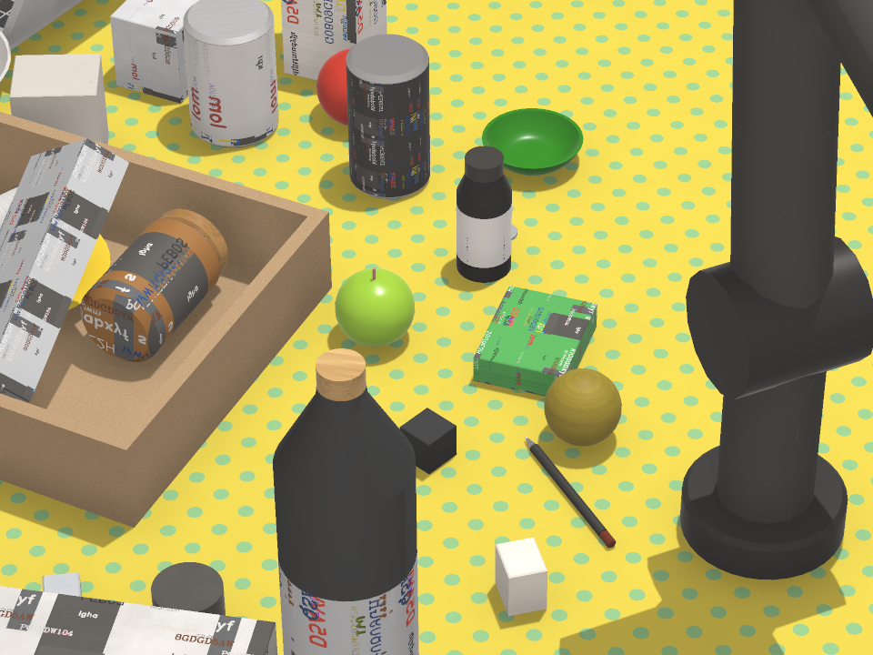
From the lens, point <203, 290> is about 225 cm away.
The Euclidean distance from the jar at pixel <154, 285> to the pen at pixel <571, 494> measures 36 cm.
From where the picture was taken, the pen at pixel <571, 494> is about 211 cm away.
